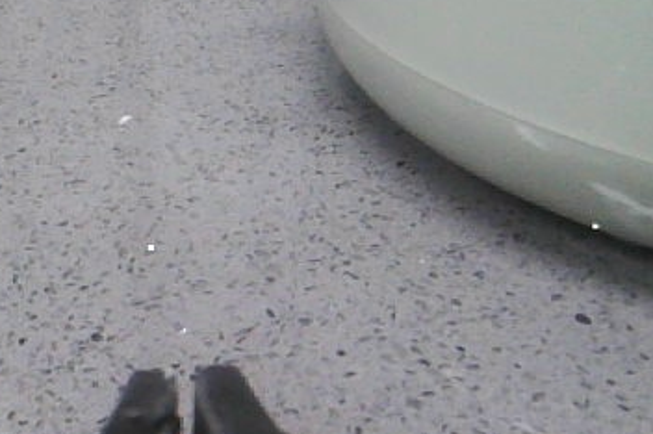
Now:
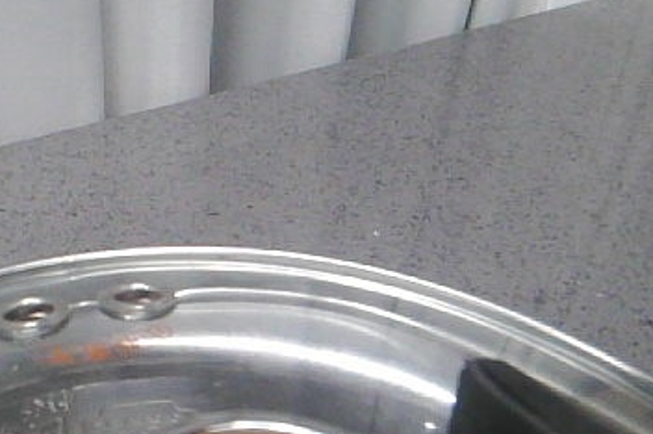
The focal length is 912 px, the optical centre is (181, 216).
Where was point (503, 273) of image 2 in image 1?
out of view
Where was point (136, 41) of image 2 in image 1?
out of view
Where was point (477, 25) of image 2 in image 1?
out of view
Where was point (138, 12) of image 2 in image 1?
out of view
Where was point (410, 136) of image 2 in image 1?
out of view
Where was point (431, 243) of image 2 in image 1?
out of view
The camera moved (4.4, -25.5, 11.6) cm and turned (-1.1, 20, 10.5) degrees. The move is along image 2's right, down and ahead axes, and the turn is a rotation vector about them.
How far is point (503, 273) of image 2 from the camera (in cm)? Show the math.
Same point in image 1: out of view, so can't triangulate
Depth ≈ 44.1 cm
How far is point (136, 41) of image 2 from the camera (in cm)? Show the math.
Same point in image 1: out of view, so can't triangulate
Depth ≈ 54.2 cm
